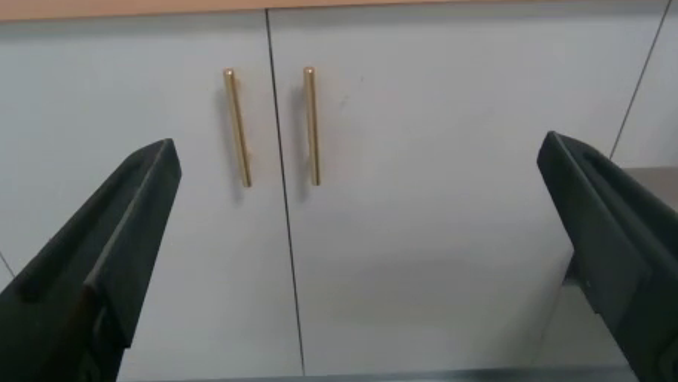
Query: Less than 36 centimeters from the camera: is that where the cabinet doors seen at (448, 196) is? Reply YES or NO.
Result: NO
Query: Less than 50 centimeters from the camera: is that where the spot at pixel (414, 216) is? Reply YES or NO.
Result: NO
Query: Less than 100 centimeters from the camera: is that where the spot at pixel (565, 299) is? Reply YES or NO.
Result: YES
Query: Less than 70 centimeters from the camera: is that where the spot at pixel (289, 28) is? Reply YES or NO.
Result: YES
